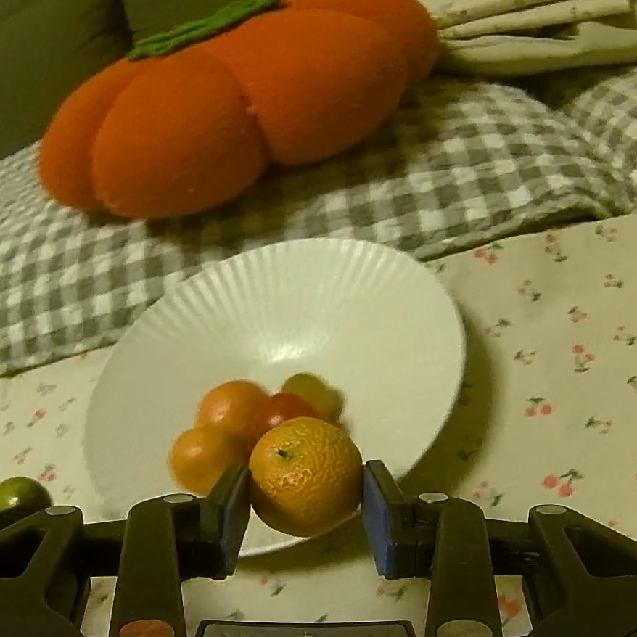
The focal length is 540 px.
width (the orange at x=304, y=466): 3 centimeters.
the orange at x=304, y=466 camera range: 13 centimeters.
